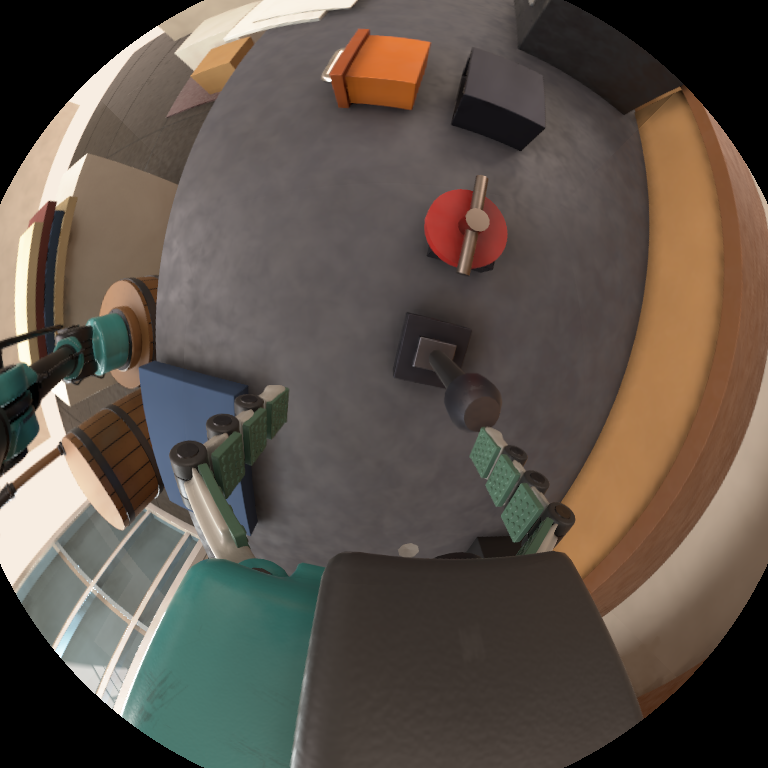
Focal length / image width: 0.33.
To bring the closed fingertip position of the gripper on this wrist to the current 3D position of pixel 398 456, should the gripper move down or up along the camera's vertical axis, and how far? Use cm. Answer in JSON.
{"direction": "down", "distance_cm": 10.2}

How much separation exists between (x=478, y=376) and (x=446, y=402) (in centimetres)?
3.0

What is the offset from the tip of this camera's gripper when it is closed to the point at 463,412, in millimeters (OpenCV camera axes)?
(51, -6, 11)

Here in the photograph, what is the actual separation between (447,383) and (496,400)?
0.06 meters

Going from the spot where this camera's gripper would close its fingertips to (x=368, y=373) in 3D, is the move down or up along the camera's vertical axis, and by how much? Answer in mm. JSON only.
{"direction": "up", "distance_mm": 40}

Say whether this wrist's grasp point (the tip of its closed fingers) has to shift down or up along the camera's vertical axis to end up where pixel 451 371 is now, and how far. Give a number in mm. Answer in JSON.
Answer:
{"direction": "up", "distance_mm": 35}

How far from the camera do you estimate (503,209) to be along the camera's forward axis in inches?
11.69

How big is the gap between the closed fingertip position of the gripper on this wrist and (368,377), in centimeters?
24.2

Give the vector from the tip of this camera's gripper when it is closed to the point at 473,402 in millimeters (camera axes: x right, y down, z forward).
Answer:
(56, -12, 7)

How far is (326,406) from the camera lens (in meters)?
0.40

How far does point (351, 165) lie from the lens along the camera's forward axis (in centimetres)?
27.9

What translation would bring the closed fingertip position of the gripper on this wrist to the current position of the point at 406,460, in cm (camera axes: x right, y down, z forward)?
(3.9, 11.0, 28.7)

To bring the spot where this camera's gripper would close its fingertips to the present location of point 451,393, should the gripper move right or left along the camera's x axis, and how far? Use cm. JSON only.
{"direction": "right", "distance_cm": 4.6}

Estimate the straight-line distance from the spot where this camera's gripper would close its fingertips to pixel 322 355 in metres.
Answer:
0.26

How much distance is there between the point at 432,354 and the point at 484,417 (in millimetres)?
151

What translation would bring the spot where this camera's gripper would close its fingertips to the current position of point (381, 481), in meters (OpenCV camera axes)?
(-0.005, 0.157, 0.304)

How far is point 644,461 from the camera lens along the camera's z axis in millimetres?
285

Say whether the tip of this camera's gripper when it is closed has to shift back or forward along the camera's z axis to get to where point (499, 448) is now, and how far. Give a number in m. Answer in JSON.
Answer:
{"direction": "back", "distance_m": 0.022}

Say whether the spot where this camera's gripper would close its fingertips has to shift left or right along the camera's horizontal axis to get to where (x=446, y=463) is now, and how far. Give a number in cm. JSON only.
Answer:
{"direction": "right", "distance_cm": 11.3}

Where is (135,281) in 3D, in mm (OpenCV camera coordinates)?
(-743, -307, 460)
